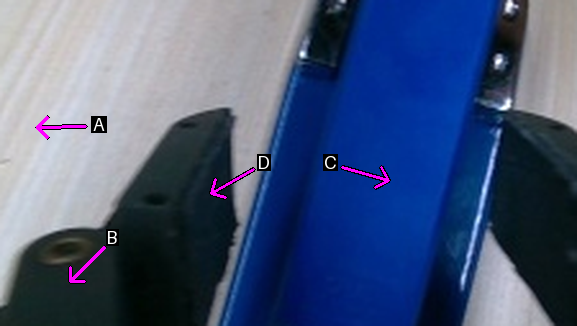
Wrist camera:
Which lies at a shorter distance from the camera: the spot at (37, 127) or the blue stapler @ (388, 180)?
The blue stapler @ (388, 180).
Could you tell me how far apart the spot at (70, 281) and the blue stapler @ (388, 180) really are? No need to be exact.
~59 mm.
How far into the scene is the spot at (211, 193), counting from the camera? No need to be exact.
~89 mm.
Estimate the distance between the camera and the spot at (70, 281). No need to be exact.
~68 mm.
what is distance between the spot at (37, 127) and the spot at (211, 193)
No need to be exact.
~84 mm.
